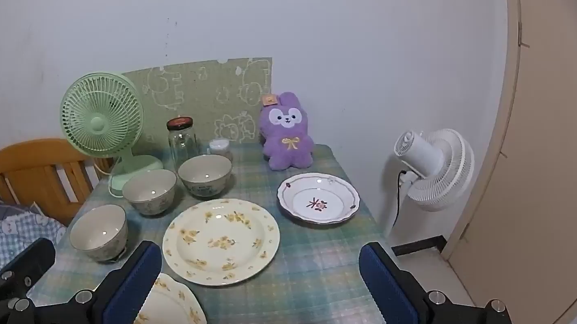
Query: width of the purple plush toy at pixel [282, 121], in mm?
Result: I'd put it at 118 mm.
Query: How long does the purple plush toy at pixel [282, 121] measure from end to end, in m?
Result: About 0.188 m, I think.
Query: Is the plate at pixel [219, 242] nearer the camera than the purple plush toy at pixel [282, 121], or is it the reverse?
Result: The plate is closest.
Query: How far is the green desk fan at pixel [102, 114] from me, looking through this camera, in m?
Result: Roughly 0.456 m.
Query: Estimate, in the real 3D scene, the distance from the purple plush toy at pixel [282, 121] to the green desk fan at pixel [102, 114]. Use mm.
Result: The distance is about 447 mm.
